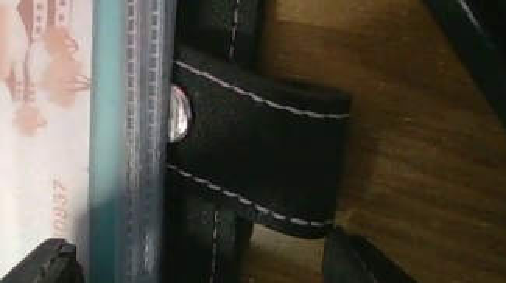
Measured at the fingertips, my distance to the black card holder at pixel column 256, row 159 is 22 mm.
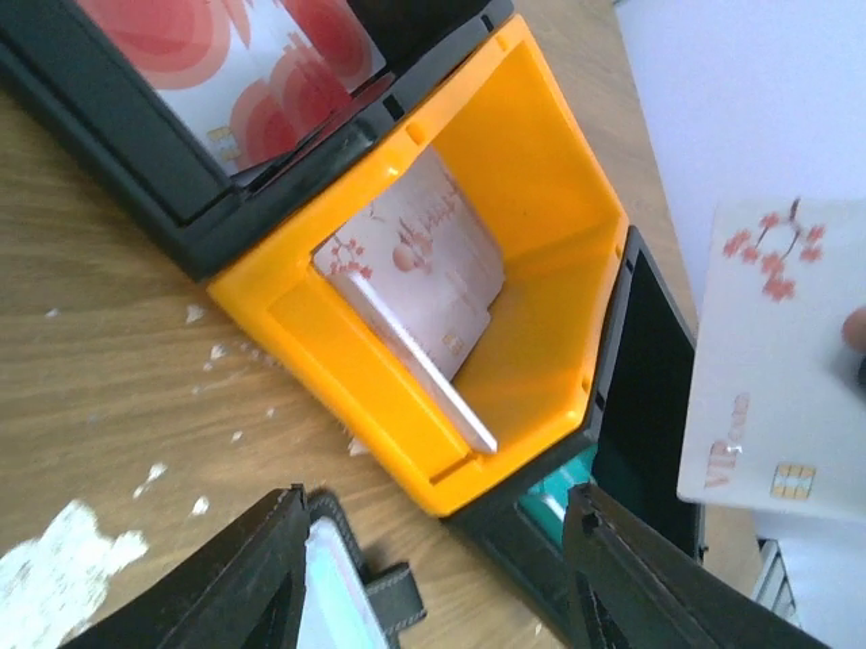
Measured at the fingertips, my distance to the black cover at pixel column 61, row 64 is 146 mm.
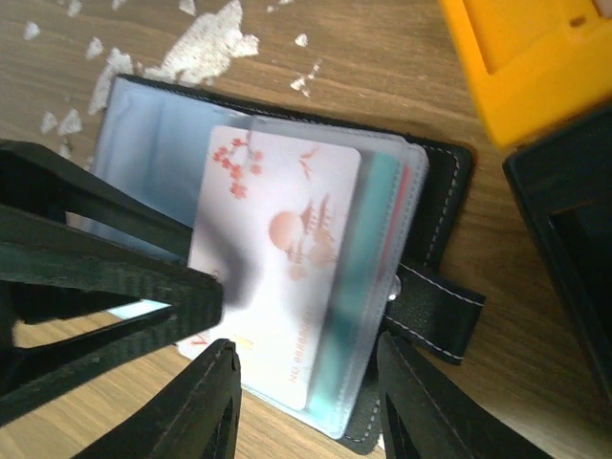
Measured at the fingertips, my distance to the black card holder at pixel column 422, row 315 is 37 mm.
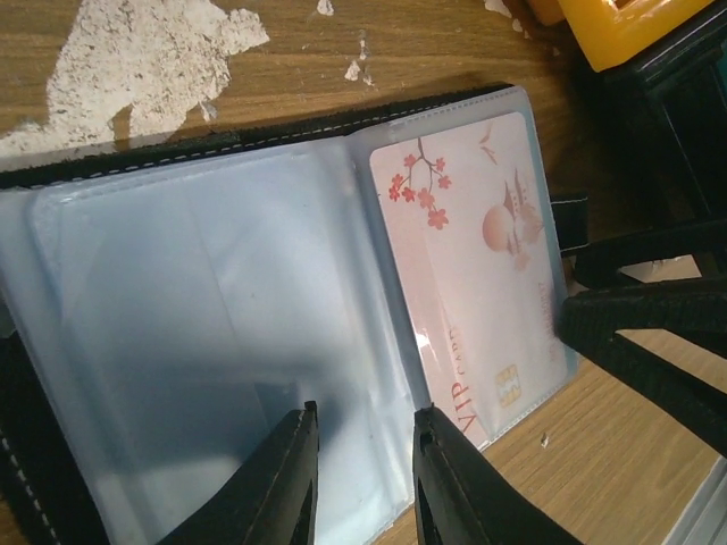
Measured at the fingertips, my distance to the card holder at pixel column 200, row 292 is 46 mm.
